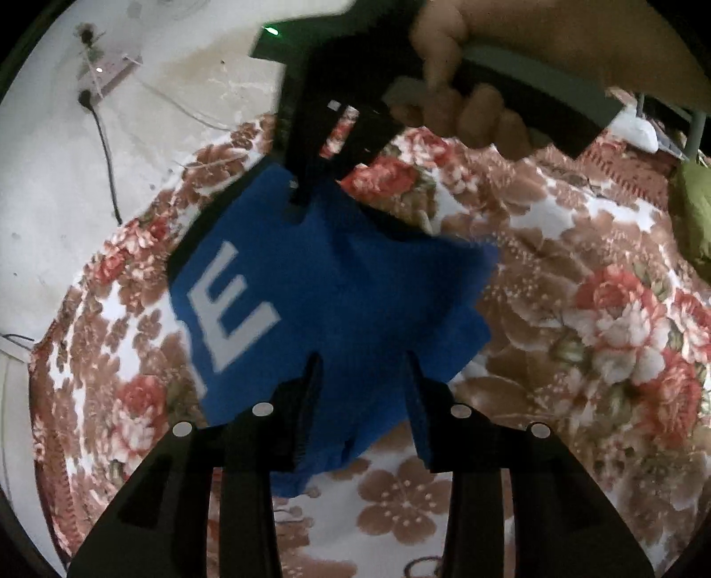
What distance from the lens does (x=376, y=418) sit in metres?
0.216

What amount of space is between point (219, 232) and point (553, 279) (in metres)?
0.376

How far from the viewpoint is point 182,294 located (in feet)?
0.827

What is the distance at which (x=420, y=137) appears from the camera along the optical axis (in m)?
0.482

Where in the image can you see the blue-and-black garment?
(338, 303)

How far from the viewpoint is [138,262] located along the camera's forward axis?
455 millimetres

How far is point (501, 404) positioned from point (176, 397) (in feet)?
1.263

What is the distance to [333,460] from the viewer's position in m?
0.207

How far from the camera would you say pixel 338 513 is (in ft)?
0.616

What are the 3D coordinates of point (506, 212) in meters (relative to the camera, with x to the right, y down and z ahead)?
(0.212, -0.118, 0.344)

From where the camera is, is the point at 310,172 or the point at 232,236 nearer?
the point at 310,172

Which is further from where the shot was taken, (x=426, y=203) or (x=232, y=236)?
(x=426, y=203)

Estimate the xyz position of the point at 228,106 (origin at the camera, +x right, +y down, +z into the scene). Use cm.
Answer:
(-32.9, -46.7, 50.7)

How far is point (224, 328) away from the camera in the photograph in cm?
21.3

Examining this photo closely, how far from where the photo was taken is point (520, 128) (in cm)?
9.1

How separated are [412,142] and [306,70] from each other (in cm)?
45.6

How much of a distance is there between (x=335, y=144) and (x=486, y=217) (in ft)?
1.136
